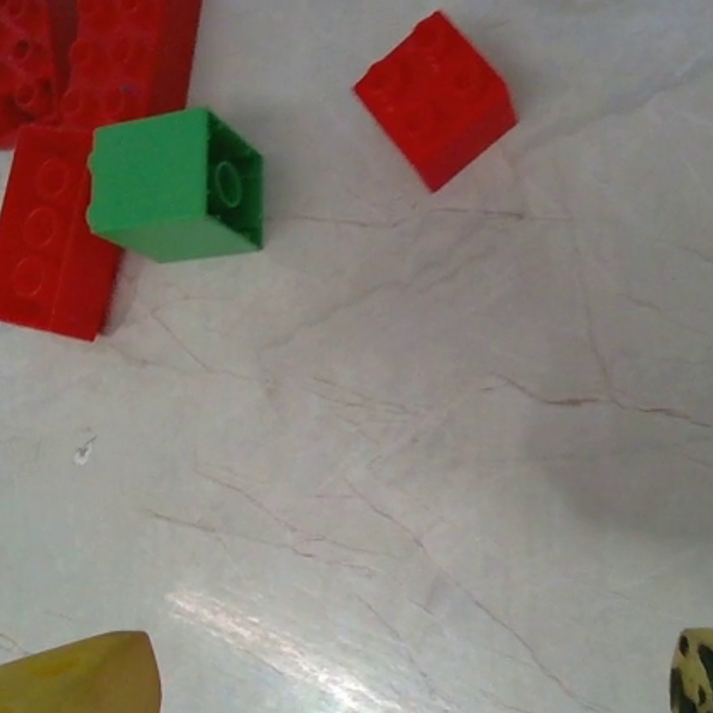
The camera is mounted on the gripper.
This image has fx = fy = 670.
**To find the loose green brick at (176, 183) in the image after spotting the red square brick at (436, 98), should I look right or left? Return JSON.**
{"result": "left"}

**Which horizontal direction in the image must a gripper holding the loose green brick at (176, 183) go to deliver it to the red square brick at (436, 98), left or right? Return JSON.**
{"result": "right"}

